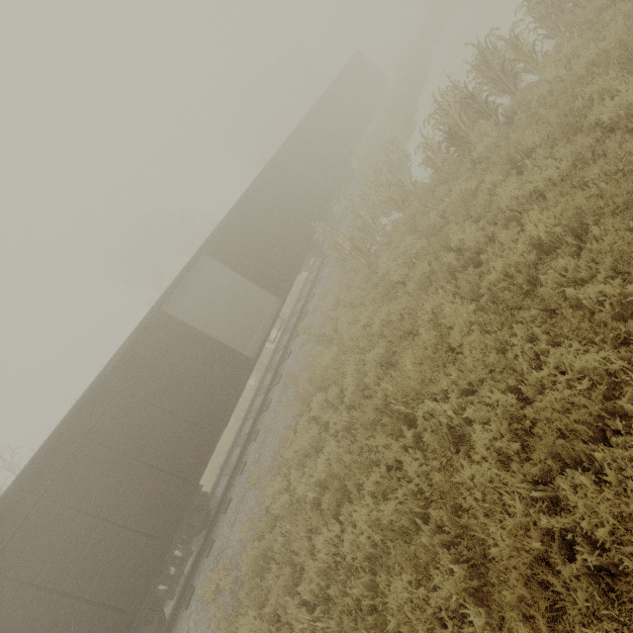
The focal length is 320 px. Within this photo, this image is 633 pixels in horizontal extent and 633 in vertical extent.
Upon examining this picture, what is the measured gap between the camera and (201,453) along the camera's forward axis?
29.0 ft

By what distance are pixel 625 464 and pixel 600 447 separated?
185 mm

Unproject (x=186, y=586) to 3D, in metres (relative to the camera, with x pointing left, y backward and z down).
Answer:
(3.36, -8.18, 6.97)

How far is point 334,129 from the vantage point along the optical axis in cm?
1995

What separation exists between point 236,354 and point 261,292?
6.14m

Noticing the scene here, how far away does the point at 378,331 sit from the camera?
7.11 m

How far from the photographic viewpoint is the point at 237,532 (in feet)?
26.0

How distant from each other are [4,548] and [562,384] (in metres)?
10.2

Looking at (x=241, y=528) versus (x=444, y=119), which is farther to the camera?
(x=444, y=119)

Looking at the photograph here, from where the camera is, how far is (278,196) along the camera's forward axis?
14781 mm

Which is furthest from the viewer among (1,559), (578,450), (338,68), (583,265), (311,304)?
(338,68)

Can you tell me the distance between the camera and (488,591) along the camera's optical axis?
321 centimetres

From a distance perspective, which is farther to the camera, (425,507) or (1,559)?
(1,559)

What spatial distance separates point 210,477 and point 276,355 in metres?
5.49

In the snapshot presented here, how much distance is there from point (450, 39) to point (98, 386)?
109 feet

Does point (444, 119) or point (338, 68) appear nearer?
point (444, 119)

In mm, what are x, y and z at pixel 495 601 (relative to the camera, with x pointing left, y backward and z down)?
(-1762, -3123, 2816)

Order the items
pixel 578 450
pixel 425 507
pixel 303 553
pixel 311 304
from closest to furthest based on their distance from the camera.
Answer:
pixel 578 450
pixel 425 507
pixel 303 553
pixel 311 304

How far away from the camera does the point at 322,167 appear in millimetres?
17547

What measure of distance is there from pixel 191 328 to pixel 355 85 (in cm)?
2399

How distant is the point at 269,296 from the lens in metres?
16.3

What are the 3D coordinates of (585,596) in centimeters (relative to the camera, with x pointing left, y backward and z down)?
(-192, -226, 201)

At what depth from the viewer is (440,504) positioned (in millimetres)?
3600
